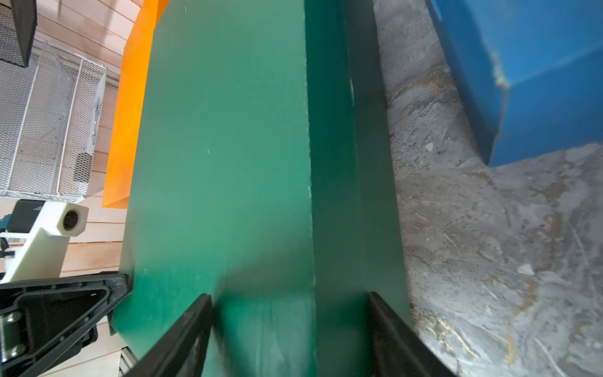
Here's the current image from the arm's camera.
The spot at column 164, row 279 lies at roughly 0.13 metres from the camera.
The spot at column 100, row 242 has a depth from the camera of 0.54 metres.
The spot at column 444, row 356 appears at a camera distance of 0.14 metres.
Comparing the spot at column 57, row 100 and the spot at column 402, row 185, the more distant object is the spot at column 57, row 100.
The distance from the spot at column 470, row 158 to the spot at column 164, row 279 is 0.21 metres.
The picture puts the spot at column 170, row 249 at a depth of 0.13 metres.
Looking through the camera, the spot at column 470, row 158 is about 0.14 metres away.
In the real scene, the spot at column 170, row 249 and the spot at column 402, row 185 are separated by 0.17 metres, point to point.
